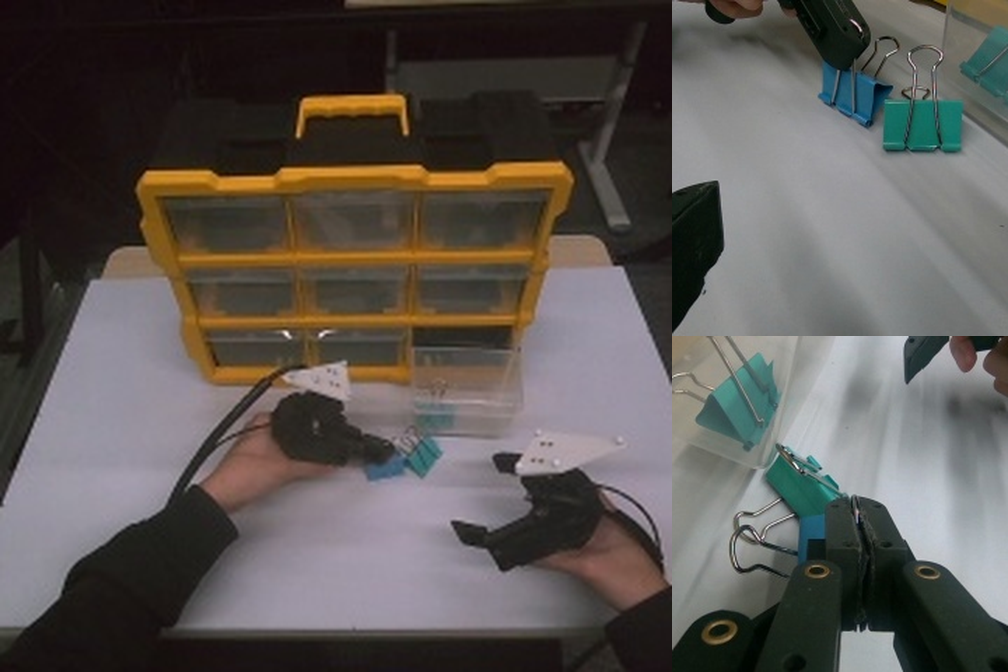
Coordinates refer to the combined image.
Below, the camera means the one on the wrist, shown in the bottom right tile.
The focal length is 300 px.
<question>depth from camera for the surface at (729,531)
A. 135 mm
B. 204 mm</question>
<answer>A</answer>
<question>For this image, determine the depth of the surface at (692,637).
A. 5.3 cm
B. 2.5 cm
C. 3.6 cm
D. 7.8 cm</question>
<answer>A</answer>
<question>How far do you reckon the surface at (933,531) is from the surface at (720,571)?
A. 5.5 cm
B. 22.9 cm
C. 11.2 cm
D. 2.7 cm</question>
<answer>C</answer>
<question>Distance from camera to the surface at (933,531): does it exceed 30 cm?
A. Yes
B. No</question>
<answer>B</answer>
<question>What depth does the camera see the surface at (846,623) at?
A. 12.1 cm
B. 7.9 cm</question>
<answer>B</answer>
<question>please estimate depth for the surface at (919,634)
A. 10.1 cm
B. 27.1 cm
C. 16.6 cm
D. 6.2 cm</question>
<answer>D</answer>
